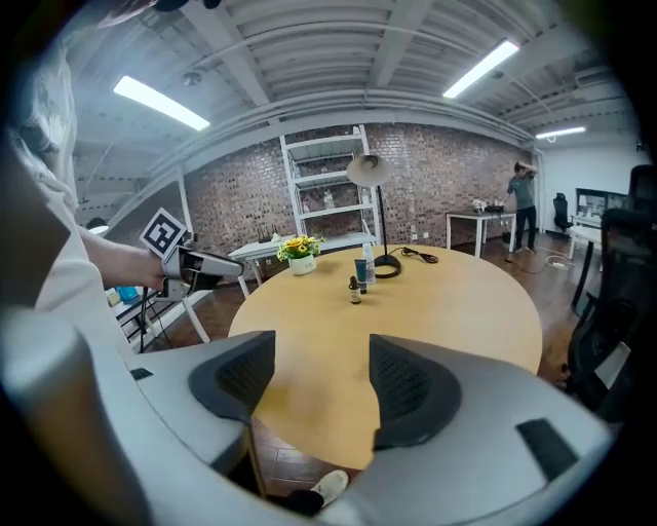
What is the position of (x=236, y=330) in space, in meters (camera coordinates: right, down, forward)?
(-0.262, 0.215, 0.396)

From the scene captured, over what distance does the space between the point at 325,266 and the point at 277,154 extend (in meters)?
2.359

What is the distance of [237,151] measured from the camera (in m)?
2.149

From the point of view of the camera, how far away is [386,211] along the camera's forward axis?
2.423 metres

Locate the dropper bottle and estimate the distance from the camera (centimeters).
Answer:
(354, 291), 42.1 centimeters

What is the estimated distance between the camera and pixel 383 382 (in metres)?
0.068

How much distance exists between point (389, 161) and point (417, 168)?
20.64 inches

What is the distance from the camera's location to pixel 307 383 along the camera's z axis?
0.743ft

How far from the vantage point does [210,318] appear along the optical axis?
1800 mm

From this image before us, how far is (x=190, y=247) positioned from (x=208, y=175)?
123.53 inches

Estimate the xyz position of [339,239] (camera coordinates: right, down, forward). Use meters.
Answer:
(0.202, -0.253, 2.179)

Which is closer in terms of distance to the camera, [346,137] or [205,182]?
[346,137]

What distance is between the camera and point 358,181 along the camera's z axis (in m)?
0.509

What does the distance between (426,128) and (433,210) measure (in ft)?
4.969

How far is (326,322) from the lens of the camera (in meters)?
0.385

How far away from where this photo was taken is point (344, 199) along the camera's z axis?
2.379 m

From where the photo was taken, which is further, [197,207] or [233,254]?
[197,207]

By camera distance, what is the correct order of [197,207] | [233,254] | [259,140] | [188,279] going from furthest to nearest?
[197,207] → [259,140] → [233,254] → [188,279]
